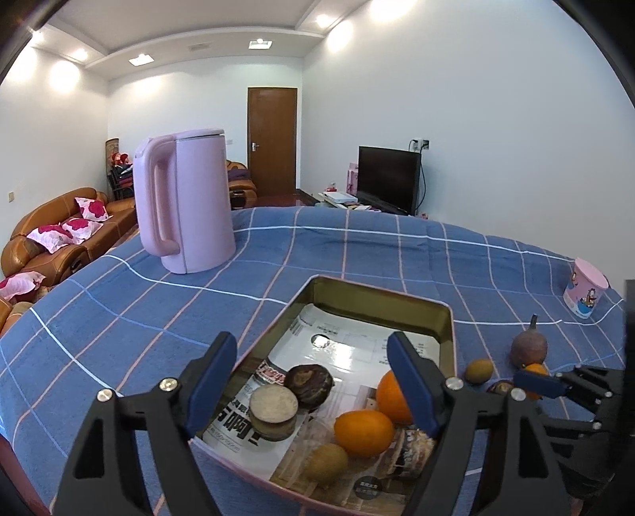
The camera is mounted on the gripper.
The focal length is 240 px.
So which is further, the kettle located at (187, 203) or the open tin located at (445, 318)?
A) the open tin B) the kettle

B)

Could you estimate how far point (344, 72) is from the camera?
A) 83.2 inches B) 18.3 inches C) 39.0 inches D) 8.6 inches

A)

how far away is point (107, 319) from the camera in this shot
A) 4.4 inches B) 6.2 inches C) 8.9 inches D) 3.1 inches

C)

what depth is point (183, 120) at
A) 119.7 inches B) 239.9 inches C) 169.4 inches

A)

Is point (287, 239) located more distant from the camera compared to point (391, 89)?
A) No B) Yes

A)

